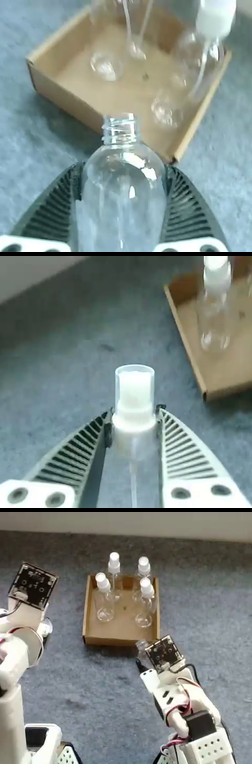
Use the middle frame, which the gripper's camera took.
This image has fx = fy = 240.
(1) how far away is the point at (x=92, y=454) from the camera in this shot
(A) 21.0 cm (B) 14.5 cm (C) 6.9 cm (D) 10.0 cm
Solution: D
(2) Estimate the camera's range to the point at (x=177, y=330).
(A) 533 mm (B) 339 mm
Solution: B
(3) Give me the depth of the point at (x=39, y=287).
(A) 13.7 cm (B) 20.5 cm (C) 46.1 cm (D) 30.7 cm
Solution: C
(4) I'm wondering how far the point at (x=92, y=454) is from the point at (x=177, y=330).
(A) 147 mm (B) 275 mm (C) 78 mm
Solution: B
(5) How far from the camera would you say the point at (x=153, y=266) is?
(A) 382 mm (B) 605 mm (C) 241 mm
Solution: A
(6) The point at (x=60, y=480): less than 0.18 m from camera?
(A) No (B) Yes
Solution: B
